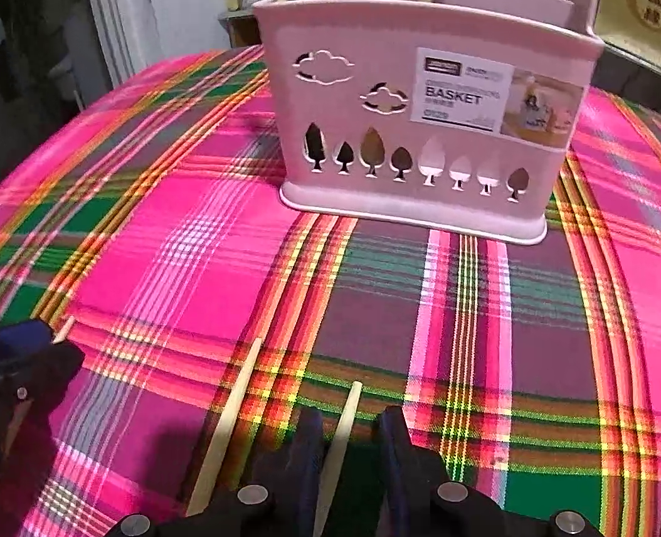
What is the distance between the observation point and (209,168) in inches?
9.50

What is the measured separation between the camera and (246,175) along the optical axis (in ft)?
0.754

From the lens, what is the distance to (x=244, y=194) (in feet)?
0.706

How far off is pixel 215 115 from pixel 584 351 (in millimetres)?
315

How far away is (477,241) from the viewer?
0.588ft

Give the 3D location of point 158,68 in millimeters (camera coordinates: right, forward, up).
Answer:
(-255, 483, 308)

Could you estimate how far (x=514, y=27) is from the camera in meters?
0.110

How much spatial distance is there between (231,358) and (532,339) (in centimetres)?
11.9

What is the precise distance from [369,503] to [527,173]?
14.9cm

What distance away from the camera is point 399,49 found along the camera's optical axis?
0.435ft

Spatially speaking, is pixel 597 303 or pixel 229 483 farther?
pixel 597 303

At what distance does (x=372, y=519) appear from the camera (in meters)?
0.098

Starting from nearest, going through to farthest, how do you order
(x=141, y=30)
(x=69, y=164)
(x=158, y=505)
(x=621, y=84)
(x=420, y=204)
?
1. (x=158, y=505)
2. (x=420, y=204)
3. (x=69, y=164)
4. (x=141, y=30)
5. (x=621, y=84)

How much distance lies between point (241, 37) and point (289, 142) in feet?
4.131

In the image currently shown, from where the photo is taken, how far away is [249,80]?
370 mm

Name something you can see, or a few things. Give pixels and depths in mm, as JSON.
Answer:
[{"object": "chopsticks", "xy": [241, 393], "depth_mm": 131}, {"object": "pale pink basket", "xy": [388, 66], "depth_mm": 140}]

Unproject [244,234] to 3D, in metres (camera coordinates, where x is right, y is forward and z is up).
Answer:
(-0.043, 0.190, 0.018)

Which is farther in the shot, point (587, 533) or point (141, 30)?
point (141, 30)
